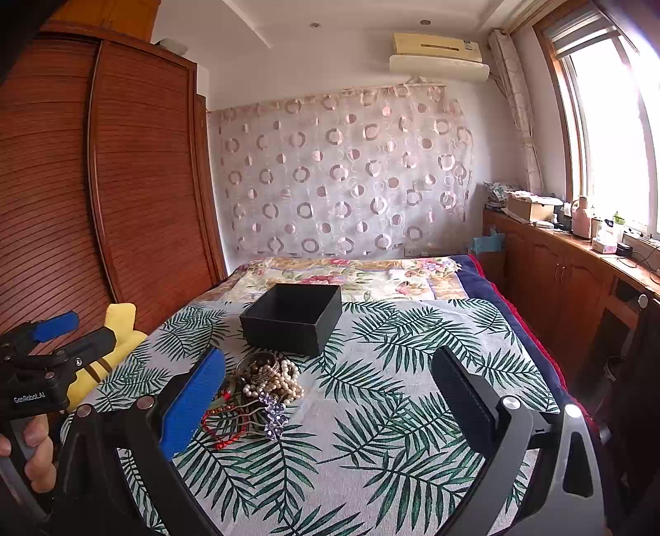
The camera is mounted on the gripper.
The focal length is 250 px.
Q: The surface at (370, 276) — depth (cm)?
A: 135.3 cm
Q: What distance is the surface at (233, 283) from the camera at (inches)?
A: 52.0 in
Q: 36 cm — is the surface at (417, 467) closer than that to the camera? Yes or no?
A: yes
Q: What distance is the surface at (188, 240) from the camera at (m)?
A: 1.226 m
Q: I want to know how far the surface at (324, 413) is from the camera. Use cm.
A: 25.9 cm
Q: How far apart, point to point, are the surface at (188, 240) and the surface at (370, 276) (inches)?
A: 39.9 in
